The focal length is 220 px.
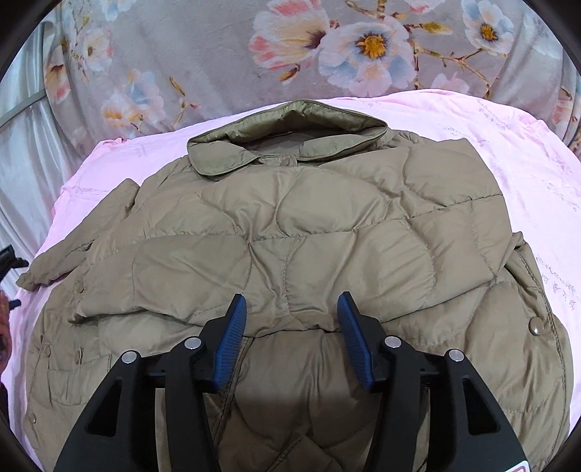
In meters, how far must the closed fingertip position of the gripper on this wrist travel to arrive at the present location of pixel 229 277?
0.043

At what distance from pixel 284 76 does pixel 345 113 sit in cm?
29.4

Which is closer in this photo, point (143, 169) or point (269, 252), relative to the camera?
point (269, 252)

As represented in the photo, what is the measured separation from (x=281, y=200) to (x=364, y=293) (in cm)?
10.2

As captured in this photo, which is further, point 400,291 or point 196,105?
point 196,105

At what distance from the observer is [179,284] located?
0.429 feet

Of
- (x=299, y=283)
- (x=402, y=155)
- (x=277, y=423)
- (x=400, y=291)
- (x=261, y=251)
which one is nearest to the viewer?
(x=277, y=423)

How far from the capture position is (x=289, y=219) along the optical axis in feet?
0.533

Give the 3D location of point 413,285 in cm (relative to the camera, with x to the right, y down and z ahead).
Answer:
(6.2, 2.2, 10.2)

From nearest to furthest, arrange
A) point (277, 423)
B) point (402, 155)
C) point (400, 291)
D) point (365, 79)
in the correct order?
point (277, 423), point (400, 291), point (402, 155), point (365, 79)

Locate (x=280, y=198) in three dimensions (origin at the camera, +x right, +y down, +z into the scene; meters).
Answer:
(-0.009, -0.037, 0.181)

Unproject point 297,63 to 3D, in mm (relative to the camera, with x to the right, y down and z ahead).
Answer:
(11, -386, 368)

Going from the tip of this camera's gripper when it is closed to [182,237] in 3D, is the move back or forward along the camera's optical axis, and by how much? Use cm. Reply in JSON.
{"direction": "forward", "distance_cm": 3.5}

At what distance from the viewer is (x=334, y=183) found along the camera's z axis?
0.598ft

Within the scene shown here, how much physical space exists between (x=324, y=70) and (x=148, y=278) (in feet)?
1.640

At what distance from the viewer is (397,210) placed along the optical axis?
0.148 metres

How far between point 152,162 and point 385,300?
495 mm

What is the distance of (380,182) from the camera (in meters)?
0.178

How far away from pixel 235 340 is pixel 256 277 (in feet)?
0.164

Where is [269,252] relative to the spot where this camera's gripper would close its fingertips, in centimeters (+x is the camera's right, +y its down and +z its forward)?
(-1.6, -3.0, 1.6)

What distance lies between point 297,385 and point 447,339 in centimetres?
7.3

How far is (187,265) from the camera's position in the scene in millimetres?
142

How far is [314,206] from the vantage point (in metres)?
0.167

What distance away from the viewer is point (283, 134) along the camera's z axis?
28.3cm

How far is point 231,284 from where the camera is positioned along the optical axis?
0.132m

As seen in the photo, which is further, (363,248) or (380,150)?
(380,150)

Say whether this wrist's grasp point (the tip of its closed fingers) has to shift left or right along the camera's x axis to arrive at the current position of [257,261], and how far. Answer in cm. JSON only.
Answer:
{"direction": "left", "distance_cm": 2.3}
